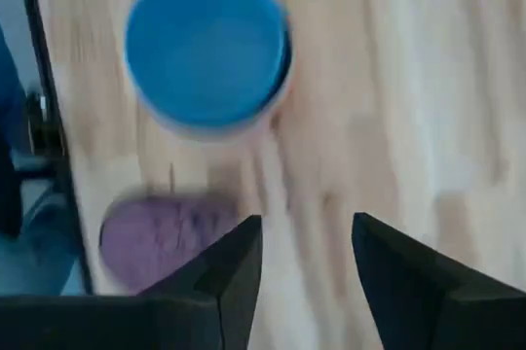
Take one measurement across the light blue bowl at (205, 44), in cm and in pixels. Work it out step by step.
Actual span ≈ 14.2 cm
Opposite edges: (128, 65), (281, 65)
Span in pixels = 281 - 128 = 153 px
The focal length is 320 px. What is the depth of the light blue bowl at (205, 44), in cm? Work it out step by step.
Distance from the camera = focal length × actual span / span in pixels = 320 × 14.2 / 153 = 29.7 cm
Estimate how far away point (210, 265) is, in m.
0.066
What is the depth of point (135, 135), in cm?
39.9
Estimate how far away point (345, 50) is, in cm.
36.1
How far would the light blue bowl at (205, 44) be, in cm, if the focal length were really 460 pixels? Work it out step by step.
Distance from the camera = focal length × actual span / span in pixels = 460 × 14.2 / 153 = 42.7 cm
